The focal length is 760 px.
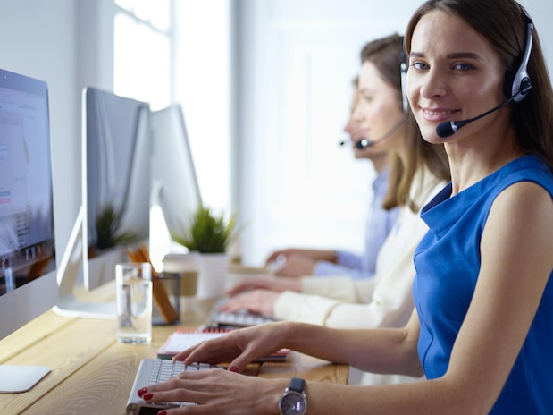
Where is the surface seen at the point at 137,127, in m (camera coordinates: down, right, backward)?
(-0.21, -0.37, -2.01)

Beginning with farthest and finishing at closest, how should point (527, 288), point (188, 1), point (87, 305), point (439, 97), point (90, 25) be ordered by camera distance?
point (188, 1) > point (90, 25) > point (87, 305) > point (439, 97) > point (527, 288)

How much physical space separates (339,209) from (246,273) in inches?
77.8

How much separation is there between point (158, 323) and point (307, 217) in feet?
9.15

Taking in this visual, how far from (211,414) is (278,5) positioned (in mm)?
3622

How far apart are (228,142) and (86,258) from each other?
8.30 ft

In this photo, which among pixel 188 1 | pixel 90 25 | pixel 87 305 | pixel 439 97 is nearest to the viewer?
pixel 439 97

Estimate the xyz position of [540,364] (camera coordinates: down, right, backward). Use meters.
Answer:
(0.23, 0.38, -1.11)

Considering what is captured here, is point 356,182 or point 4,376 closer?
point 4,376

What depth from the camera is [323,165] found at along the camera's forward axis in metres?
4.45

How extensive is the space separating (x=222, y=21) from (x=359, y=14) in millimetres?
824

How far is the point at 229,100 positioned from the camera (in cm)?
412

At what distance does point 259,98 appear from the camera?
439 centimetres

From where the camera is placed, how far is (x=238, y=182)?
173 inches

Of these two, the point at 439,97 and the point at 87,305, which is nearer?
the point at 439,97

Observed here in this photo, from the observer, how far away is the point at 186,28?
3.79 metres

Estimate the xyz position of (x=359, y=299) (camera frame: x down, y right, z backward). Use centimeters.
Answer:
(25, 23, -210)

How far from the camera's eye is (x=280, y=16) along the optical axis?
4344 mm

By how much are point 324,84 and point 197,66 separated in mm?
895

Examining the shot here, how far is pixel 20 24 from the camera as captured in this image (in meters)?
1.79

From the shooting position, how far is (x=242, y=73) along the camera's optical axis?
4.37 meters

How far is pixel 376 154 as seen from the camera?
2.57 meters

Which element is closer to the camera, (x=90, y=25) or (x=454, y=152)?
(x=454, y=152)
